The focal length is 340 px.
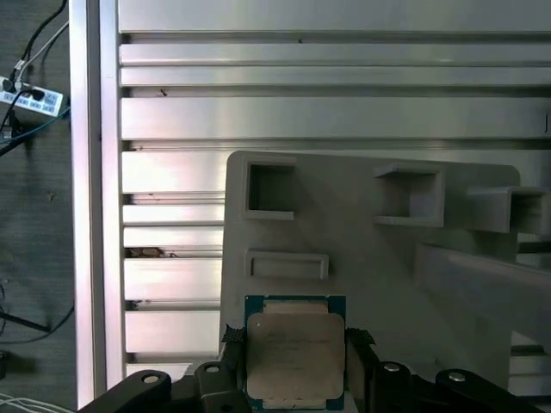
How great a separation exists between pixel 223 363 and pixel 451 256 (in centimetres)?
15.5

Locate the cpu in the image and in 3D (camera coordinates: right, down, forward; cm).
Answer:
[295,354], at (0.9, 6.2, 14.8)

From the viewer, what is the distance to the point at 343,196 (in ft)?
0.81

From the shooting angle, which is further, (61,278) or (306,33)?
(61,278)

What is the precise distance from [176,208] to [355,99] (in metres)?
0.16

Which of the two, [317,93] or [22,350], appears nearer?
[317,93]

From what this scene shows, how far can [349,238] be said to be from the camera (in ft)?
0.81

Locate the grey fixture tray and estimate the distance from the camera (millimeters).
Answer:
(362, 259), 249 millimeters

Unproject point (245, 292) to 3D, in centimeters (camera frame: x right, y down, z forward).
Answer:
(-2.0, 5.8, 24.7)

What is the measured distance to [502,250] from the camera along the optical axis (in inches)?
9.91

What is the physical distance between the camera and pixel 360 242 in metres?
0.25

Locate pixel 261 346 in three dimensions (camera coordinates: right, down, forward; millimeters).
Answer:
(-6, 59, 148)

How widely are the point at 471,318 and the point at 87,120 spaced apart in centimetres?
32.1

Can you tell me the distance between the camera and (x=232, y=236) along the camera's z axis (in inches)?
9.74

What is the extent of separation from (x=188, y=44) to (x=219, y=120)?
0.06 m

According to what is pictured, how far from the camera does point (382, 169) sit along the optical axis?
9.14 inches

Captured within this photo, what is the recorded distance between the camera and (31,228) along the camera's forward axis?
1.07 meters

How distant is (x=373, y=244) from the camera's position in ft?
0.82

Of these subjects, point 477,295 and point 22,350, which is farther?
point 22,350
